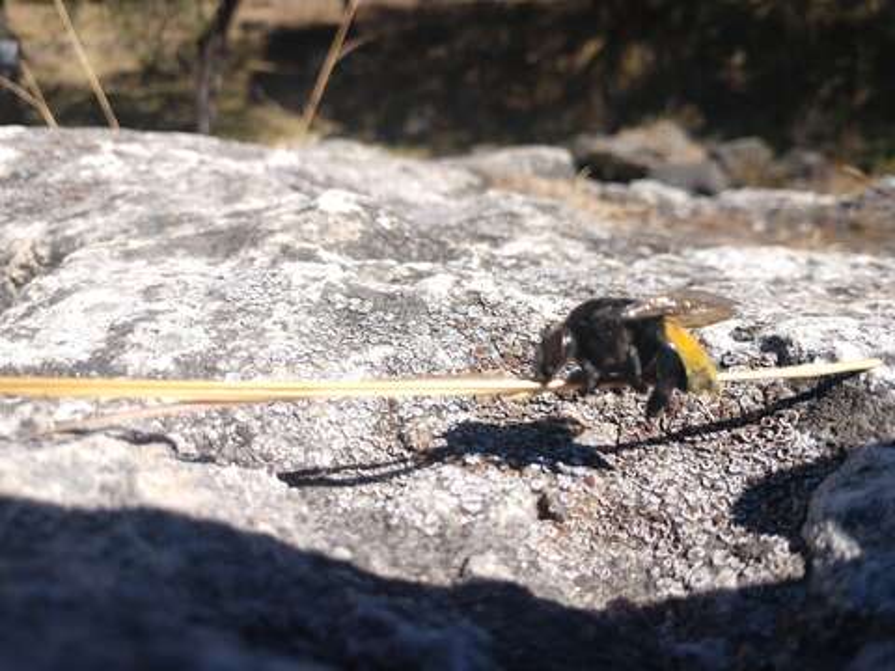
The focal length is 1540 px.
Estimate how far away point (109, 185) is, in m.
0.254
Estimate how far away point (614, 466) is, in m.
0.183
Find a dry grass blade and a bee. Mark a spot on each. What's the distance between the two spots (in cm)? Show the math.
Dry grass blade: at (336, 388), depth ≈ 17.6 cm
Bee: at (636, 343), depth ≈ 17.4 cm
Difference in the image plane ≈ 3.4 cm
Depth difference = 17.6 − 17.4 = 0.2 cm
Distance = √(difference in the image plane² + depth difference²) = √(3.4² + 0.2²) = 3.4 cm
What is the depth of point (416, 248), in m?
0.230
